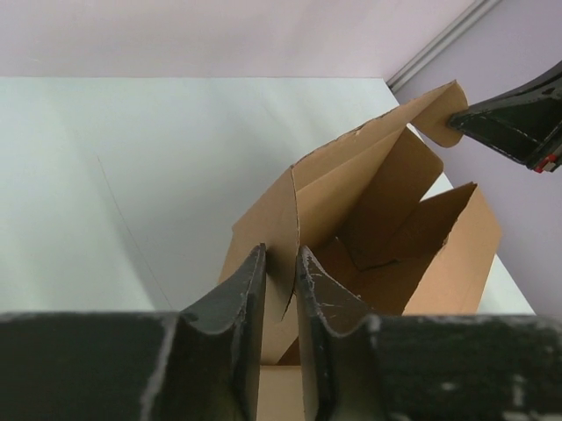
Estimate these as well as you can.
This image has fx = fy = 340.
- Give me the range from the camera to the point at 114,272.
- Estimated at 29.6 cm.
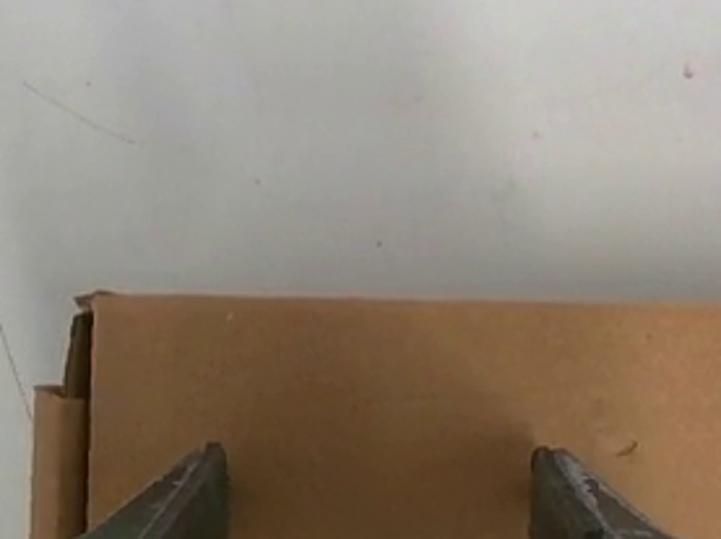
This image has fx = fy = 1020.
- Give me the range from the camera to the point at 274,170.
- Estimated at 21.9 cm.
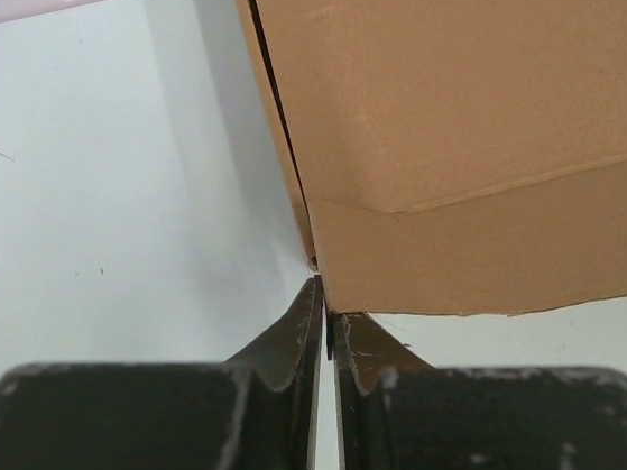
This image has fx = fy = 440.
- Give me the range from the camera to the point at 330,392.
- Estimated at 21.3 cm.
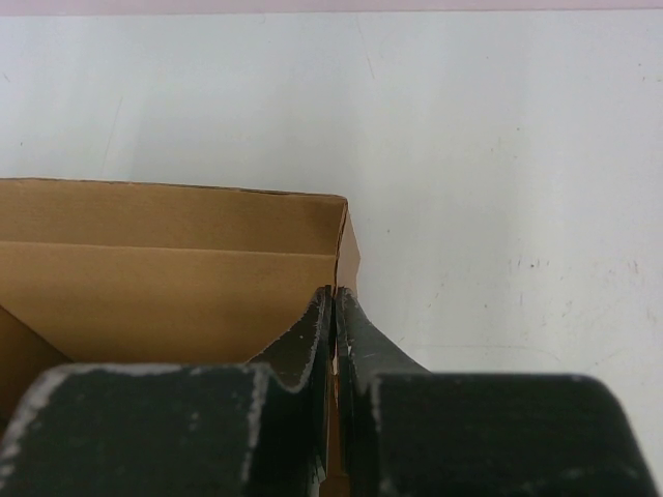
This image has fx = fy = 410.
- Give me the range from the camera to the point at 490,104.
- Estimated at 35.8 cm.
